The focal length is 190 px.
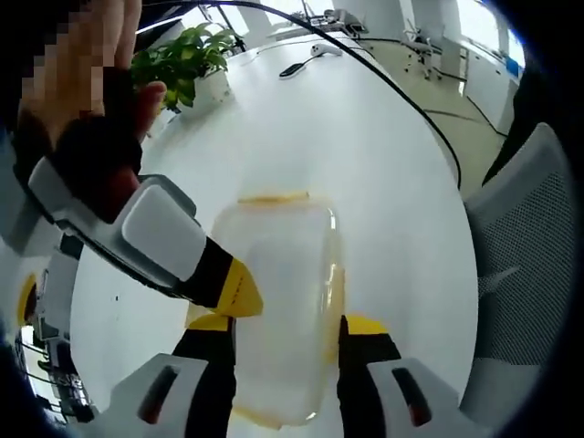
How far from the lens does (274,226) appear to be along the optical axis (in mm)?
232

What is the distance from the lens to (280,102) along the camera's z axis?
37.6cm

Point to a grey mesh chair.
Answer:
(529, 274)

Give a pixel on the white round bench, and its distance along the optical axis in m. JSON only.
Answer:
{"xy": [365, 154], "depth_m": 0.242}

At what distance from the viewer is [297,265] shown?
203 millimetres

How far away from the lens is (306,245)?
210 mm

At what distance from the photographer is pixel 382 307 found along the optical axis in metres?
0.158

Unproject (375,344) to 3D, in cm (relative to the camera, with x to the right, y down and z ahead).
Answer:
(3.8, 5.3, 6.8)

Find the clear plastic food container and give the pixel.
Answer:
(278, 300)

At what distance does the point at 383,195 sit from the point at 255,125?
0.286 metres

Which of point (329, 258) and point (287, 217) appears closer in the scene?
point (329, 258)

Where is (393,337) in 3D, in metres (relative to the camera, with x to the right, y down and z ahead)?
(0.099, 0.106, 0.141)

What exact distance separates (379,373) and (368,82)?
0.513 m

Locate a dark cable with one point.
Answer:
[401, 96]

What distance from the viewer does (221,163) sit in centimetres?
32.6

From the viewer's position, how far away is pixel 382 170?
0.734 feet

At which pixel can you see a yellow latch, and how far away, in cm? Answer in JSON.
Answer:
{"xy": [274, 198], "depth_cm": 25.1}

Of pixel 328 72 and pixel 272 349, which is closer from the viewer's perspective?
pixel 272 349

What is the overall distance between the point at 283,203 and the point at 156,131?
2.518 feet

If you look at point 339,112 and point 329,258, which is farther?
point 339,112

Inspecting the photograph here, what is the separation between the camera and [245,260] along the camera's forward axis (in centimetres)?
22.3

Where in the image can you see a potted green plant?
(182, 64)

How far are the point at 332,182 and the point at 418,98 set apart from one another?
7.394ft
